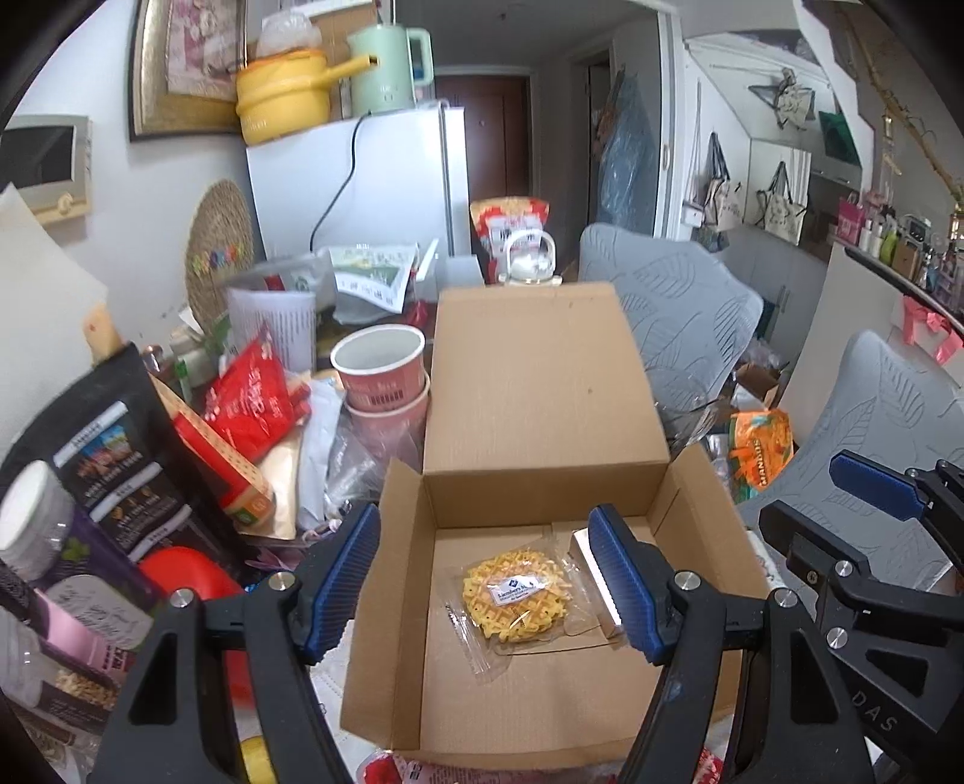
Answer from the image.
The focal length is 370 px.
How wide does the hand have to open to take the red container near (366, 357)?
Answer:
7.3 cm
In this picture, how far from the camera is the cardboard box near (543, 423)?
Answer:
34.1 cm
